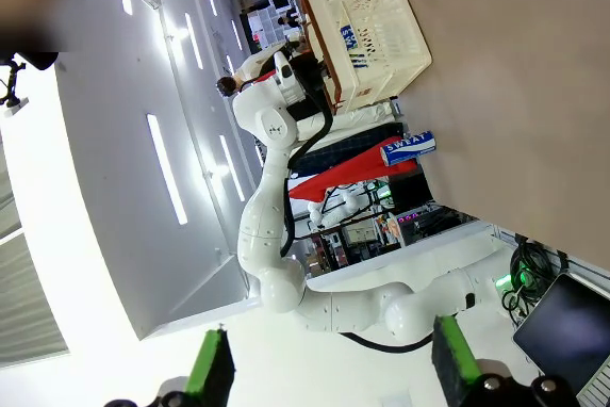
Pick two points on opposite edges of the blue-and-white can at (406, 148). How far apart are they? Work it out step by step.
Real size ≈ 13.7 cm
Edge pixels: (383, 157), (434, 139)
Size in pixels = √((434 - 383)² + (157 - 139)²) = 54 px
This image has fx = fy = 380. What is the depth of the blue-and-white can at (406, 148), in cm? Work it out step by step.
Depth = focal length × real size / size in pixels = 380 × 13.7 / 54 = 96.4 cm
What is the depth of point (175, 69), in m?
4.331
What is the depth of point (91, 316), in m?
2.042
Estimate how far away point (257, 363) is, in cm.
191.5
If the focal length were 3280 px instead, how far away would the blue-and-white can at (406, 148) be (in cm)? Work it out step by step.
Depth = focal length × real size / size in pixels = 3280 × 13.7 / 54 = 832.1 cm
